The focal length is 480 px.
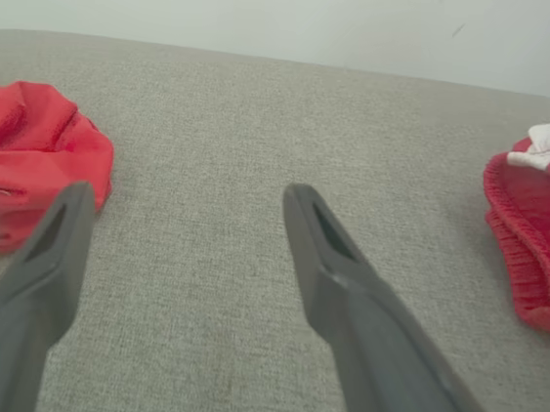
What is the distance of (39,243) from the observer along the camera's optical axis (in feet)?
0.27

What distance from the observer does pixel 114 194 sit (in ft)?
0.82

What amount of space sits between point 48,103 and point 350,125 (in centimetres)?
20.3

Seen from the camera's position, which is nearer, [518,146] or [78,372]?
[78,372]

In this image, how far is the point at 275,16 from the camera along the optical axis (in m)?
0.61

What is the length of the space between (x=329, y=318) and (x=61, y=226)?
52 millimetres

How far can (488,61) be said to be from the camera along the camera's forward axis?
66.1 cm

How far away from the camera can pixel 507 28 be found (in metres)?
0.64

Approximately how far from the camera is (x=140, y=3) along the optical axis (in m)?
0.58

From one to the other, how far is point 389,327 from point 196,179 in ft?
0.68

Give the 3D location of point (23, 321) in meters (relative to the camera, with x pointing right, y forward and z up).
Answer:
(-0.038, 0.068, -0.018)

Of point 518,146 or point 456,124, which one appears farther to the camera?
point 456,124

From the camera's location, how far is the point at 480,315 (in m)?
0.24

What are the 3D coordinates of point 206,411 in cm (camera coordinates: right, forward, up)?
(-2.6, 18.0, -7.8)

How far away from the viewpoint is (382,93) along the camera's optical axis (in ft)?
1.32

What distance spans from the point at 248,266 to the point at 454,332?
0.303ft

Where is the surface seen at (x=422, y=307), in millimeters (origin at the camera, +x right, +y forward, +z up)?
(64, 233, -45)

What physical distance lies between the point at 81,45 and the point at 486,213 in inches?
14.06

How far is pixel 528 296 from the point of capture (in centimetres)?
24.0

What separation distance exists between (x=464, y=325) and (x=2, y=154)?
0.23 metres

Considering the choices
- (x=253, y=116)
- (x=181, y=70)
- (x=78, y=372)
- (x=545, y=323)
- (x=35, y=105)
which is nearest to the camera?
(x=78, y=372)

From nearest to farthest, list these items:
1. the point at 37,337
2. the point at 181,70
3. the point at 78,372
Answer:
the point at 37,337 → the point at 78,372 → the point at 181,70

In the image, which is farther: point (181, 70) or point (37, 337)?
point (181, 70)
